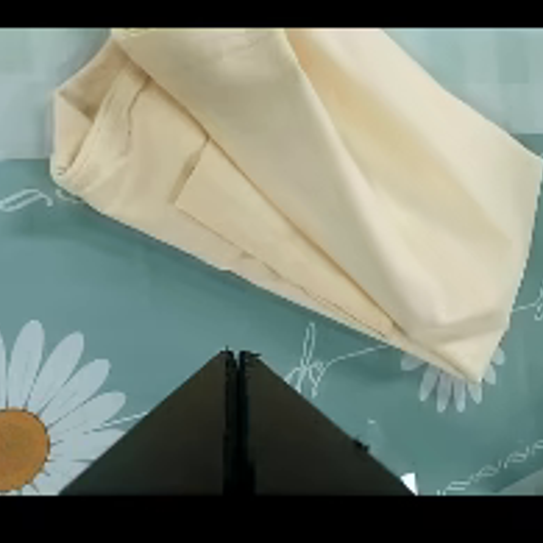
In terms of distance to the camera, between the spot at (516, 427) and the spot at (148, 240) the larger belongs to the spot at (516, 427).
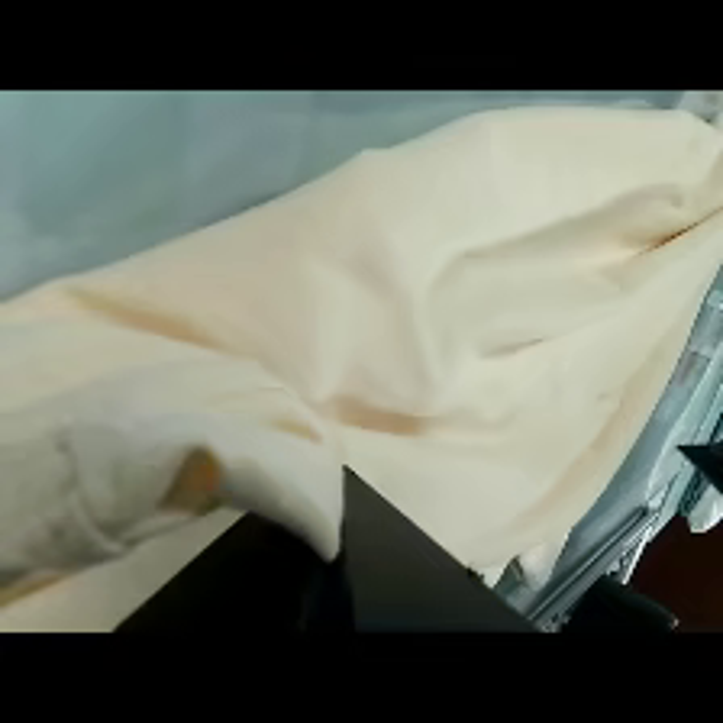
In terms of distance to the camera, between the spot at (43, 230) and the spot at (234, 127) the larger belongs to the spot at (234, 127).
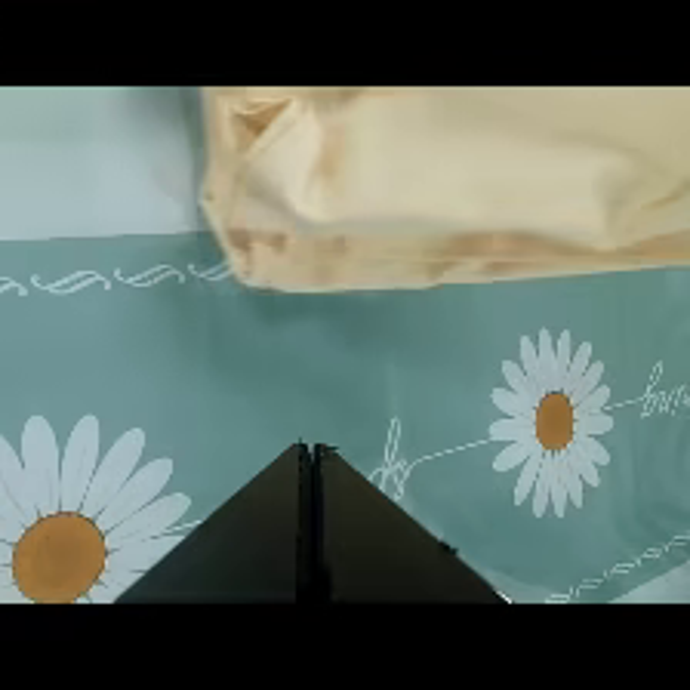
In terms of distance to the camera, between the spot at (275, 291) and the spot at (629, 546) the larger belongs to the spot at (629, 546).
